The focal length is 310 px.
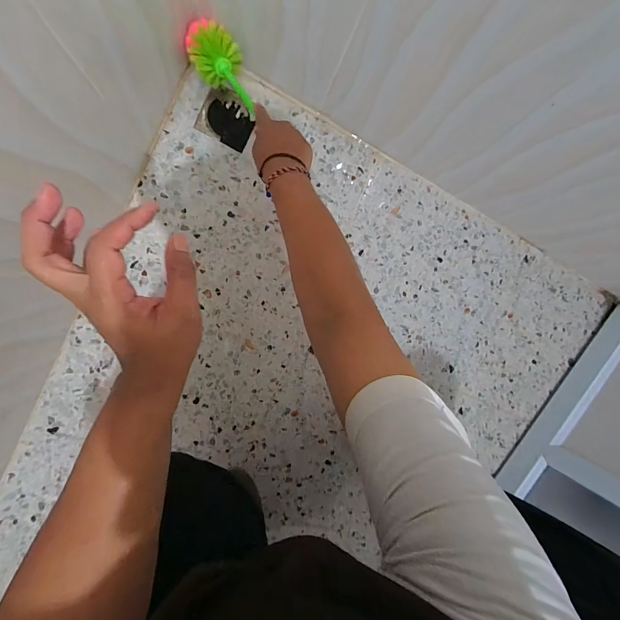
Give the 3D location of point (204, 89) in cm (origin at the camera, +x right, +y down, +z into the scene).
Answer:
(-20.0, -41.8, 58.8)

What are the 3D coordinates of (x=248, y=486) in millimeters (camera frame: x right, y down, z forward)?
(-132, 377, 662)

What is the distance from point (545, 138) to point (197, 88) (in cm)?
59.8

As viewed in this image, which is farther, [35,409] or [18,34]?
[35,409]

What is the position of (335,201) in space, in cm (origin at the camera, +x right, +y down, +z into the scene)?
(5.4, -22.7, 65.1)

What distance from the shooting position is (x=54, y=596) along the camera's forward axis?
21.2cm

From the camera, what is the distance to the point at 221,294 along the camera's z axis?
622mm

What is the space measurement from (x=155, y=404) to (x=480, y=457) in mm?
813

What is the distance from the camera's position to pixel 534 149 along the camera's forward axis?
48.7 centimetres

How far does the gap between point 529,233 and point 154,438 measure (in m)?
0.865

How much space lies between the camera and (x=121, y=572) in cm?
23.1

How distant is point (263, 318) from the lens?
0.643 m

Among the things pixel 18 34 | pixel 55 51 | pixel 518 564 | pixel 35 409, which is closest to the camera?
pixel 518 564

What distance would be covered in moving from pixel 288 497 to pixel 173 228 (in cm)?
61.1

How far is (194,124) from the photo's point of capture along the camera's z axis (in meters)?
0.588

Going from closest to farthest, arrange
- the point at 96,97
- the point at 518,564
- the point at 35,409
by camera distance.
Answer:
the point at 518,564 → the point at 96,97 → the point at 35,409

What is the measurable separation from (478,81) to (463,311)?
17.92 inches

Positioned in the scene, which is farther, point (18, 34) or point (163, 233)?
point (163, 233)

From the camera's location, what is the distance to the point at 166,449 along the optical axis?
0.264 metres

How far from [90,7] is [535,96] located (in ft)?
1.718

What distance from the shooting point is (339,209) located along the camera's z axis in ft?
2.147

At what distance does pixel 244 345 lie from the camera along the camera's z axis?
2.098 ft
